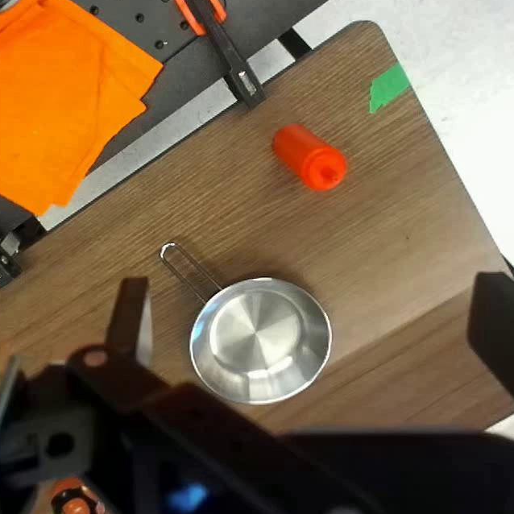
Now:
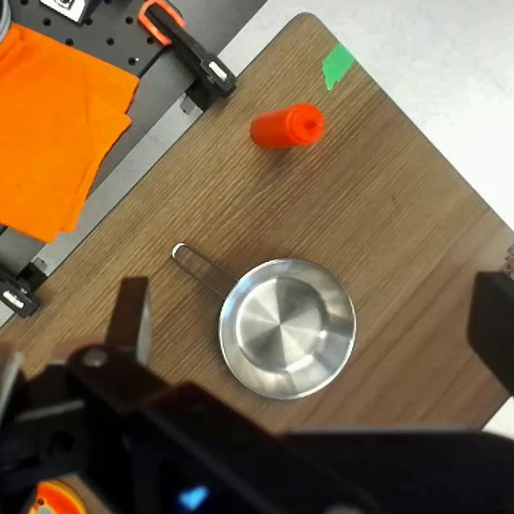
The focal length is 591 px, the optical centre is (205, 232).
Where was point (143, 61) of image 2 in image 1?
[172, 46]
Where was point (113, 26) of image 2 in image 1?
[146, 0]
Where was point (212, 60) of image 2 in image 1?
[242, 70]
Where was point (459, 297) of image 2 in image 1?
[444, 345]
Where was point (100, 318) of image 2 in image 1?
[80, 293]
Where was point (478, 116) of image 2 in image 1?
out of view
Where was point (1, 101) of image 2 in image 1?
[8, 66]
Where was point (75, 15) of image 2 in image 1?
out of view
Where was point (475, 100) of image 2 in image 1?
out of view
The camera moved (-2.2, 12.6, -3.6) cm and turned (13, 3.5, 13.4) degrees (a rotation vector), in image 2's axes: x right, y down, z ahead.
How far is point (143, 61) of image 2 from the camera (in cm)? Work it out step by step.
In image 1: (172, 46)
Lens distortion: small
With the camera's turn undone = (172, 46) rotated by (-13, -3.5, -13.4) degrees = (112, 200)
Disparity in y = 200 - 61 = 139 px
Pixels from centre = 200 - 232 = -32 px
Depth = (focal length * move down - pixels from centre * move ahead) / disparity = (591 * 12.6 - (-32) * (-3.6)) / 139 = (7446.6 - 115.2) / 139 = 7331.4 / 139 = 52.7 cm
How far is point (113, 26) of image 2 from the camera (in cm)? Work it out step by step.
In image 1: (146, 0)
Lens distortion: small
With the camera's turn undone = (146, 0) rotated by (-13, -3.5, -13.4) degrees = (79, 164)
Disparity in y = 164 - 26 = 138 px
Pixels from centre = 164 - 232 = -68 px
Depth = (focal length * move down - pixels from centre * move ahead) / disparity = (591 * 12.6 - (-68) * (-3.6)) / 138 = (7446.6 - 244.8) / 138 = 7201.8 / 138 = 52.2 cm
